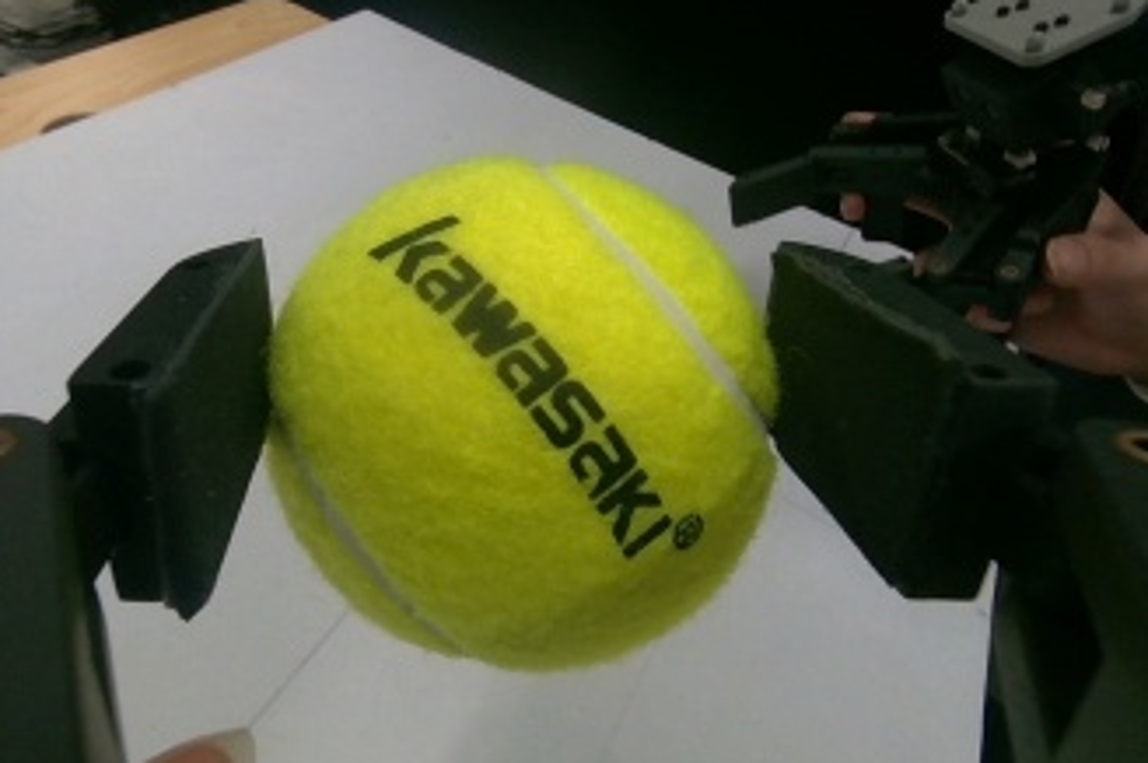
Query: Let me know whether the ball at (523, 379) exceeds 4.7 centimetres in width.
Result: yep
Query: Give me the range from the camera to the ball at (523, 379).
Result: The camera is 8.7 centimetres from the ball at (523, 379).
